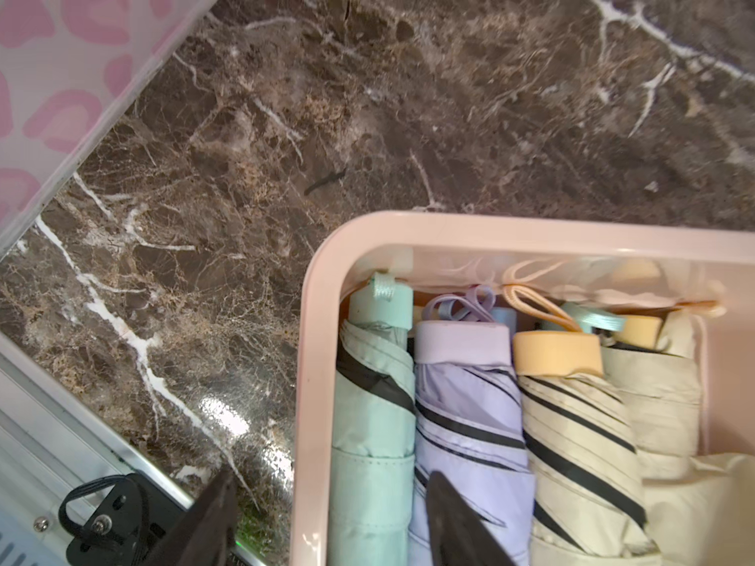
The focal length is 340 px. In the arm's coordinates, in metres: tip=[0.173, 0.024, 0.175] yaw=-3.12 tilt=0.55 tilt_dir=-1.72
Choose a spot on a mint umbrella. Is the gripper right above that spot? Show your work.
Mint umbrella: pixel (372, 414)
Going straight down, the gripper lands at: (323, 459)
Offset right in the image ≈ 0.028 m
Offset up in the image ≈ 0.001 m
Image right, in the arm's axes = (cos(yaw), sin(yaw)) = (cos(-3.12), sin(-3.12)) = (-1.000, -0.022)
Image up, in the arm's axes = (-sin(yaw), cos(yaw)) = (0.022, -1.000)
Move = offset right × image right + offset up × image up = 0.028 × (-1.000, -0.022) + 0.001 × (0.022, -1.000) = (-0.028, -0.002) m
New position = tip + move = (0.173, 0.024) + (-0.028, -0.002) = (0.145, 0.022) m
Length of the move = √((-0.028)² + (-0.002)²) = 0.028 m
Lined up (within 0.02 m)? 0.028 ≥ 0.02, so no
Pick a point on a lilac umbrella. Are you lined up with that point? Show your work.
Lilac umbrella: pixel (467, 404)
Going straight down, the gripper lands at: (323, 459)
Offset right in the image ≈ 0.079 m
Offset up in the image ≈ 0.003 m
Image right, in the arm's axes = (cos(yaw), sin(yaw)) = (cos(-3.12), sin(-3.12)) = (-1.000, -0.022)
Image up, in the arm's axes = (-sin(yaw), cos(yaw)) = (0.022, -1.000)
Move = offset right × image right + offset up × image up = 0.079 × (-1.000, -0.022) + 0.003 × (0.022, -1.000) = (-0.079, -0.005) m
New position = tip + move = (0.173, 0.024) + (-0.079, -0.005) = (0.094, 0.019) m
Length of the move = √((-0.079)² + (-0.005)²) = 0.079 m
Lined up (within 0.02 m)? 0.079 ≥ 0.02, so no
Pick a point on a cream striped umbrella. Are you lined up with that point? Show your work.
Cream striped umbrella: pixel (577, 430)
Going straight down, the gripper lands at: (323, 459)
Offset right in the image ≈ 0.133 m
Offset up in the image ≈ -0.008 m, after correcting for the viewing angle (in raw pixels, the point is above the landing spot)
Image right, in the arm's axes = (cos(yaw), sin(yaw)) = (cos(-3.12), sin(-3.12)) = (-1.000, -0.022)
Image up, in the arm's axes = (-sin(yaw), cos(yaw)) = (0.022, -1.000)
Move = offset right × image right + offset up × image up = 0.133 × (-1.000, -0.022) + (-0.008) × (0.022, -1.000) = (-0.133, 0.005) m
New position = tip + move = (0.173, 0.024) + (-0.133, 0.005) = (0.040, 0.029) m
Length of the move = √((-0.133)² + 0.005²) = 0.133 m
Lined up (within 0.02 m)? 0.133 ≥ 0.02, so no
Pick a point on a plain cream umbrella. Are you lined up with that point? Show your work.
Plain cream umbrella: pixel (659, 404)
Going straight down, the gripper lands at: (323, 459)
Offset right in the image ≈ 0.223 m
Offset up in the image ≈ -0.007 m, after correcting for the viewing angle (in raw pixels, the point is above the landing spot)
Image right, in the arm's axes = (cos(yaw), sin(yaw)) = (cos(-3.12), sin(-3.12)) = (-1.000, -0.022)
Image up, in the arm's axes = (-sin(yaw), cos(yaw)) = (0.022, -1.000)
Move = offset right × image right + offset up × image up = 0.223 × (-1.000, -0.022) + (-0.007) × (0.022, -1.000) = (-0.223, 0.002) m
New position = tip + move = (0.173, 0.024) + (-0.223, 0.002) = (-0.050, 0.026) m
Length of the move = √((-0.223)² + 0.002²) = 0.223 m
Lined up (within 0.02 m)? 0.223 ≥ 0.02, so no
